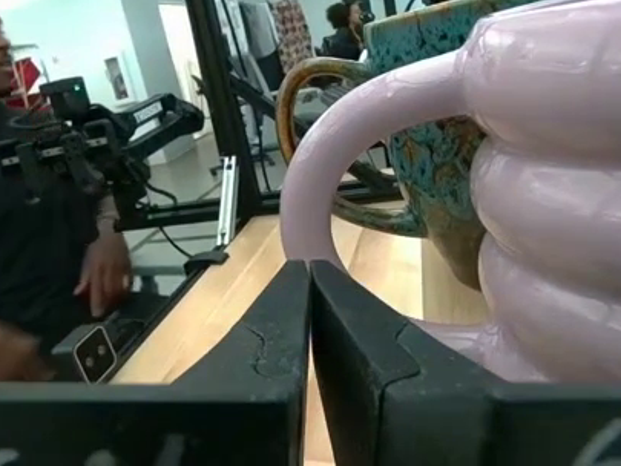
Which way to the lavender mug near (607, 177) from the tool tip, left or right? right
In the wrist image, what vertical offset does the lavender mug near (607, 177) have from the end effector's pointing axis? 1.1 inches up
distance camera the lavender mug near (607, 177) 3.4 inches
